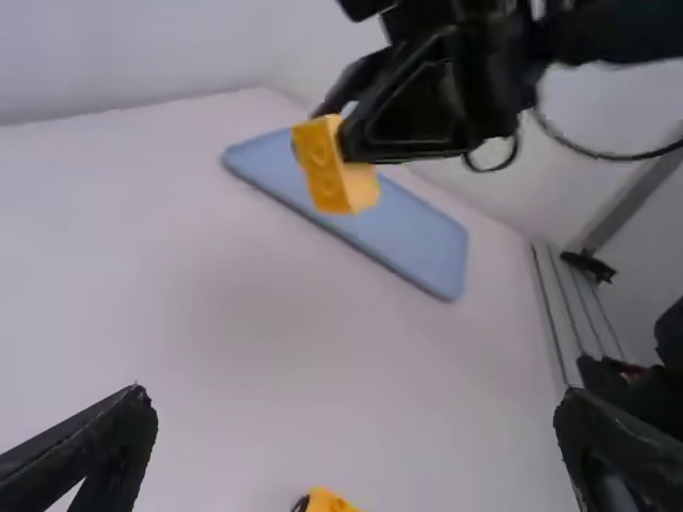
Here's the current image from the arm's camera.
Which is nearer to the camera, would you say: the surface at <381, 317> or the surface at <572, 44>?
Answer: The nearer one is the surface at <572, 44>.
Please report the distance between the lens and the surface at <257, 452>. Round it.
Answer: Looks like 28 cm.
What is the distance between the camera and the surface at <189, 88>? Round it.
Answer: It's roughly 71 cm from the lens.
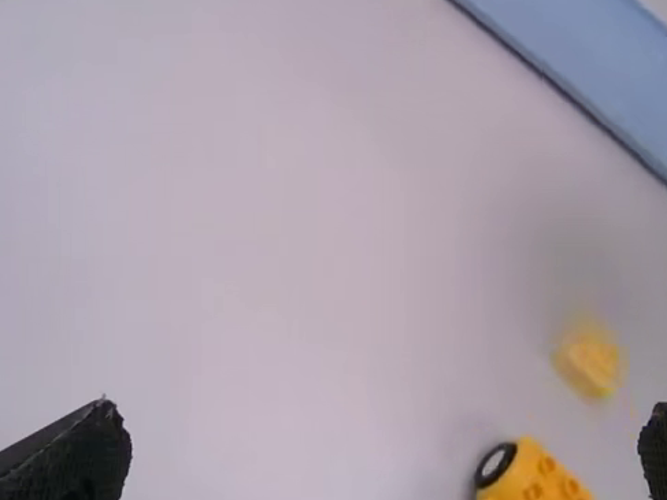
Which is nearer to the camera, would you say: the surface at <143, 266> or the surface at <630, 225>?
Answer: The nearer one is the surface at <143, 266>.
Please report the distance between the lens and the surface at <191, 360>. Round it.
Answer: Looks like 26 cm.
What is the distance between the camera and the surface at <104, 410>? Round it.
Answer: It's roughly 9 cm from the lens.
